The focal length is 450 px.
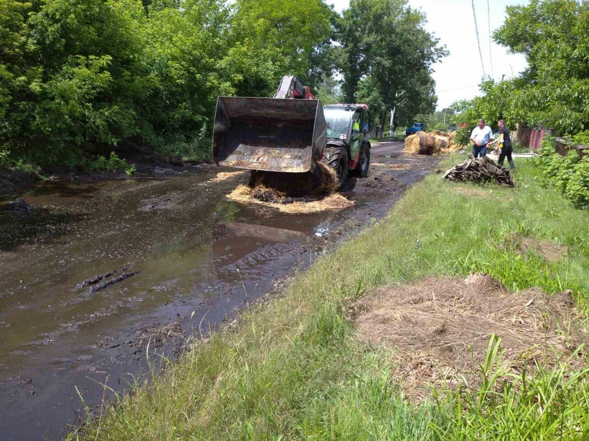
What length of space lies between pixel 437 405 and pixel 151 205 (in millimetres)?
7808

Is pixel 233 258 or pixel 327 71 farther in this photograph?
pixel 327 71

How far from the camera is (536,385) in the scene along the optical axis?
103 inches

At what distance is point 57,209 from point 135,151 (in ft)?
25.8

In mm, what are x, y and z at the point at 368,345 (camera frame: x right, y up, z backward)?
(567, -963, -3438)

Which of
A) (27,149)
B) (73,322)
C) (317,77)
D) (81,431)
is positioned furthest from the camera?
(317,77)

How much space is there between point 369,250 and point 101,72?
12.0 meters

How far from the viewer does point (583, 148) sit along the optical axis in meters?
9.70

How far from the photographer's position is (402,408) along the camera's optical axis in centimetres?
261

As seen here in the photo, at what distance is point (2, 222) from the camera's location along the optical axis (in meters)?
7.41

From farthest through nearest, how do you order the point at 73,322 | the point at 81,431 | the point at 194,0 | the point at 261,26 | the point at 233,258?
the point at 261,26 → the point at 194,0 → the point at 233,258 → the point at 73,322 → the point at 81,431

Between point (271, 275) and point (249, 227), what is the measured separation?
224 cm

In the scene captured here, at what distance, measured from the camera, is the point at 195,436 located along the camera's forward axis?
2635 mm

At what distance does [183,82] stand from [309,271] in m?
14.1

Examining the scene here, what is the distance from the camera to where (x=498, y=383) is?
9.39 ft

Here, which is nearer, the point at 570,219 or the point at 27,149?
the point at 570,219

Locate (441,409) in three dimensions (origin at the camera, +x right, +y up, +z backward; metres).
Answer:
(0.85, -1.10, -2.59)

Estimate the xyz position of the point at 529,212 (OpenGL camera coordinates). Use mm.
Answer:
(4170, 134, -7898)

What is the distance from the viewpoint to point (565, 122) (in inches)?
493

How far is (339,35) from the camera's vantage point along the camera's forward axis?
4109cm

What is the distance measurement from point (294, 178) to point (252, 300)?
590 cm

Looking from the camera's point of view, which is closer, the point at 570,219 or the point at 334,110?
the point at 570,219

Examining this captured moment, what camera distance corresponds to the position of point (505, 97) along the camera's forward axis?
18672 millimetres
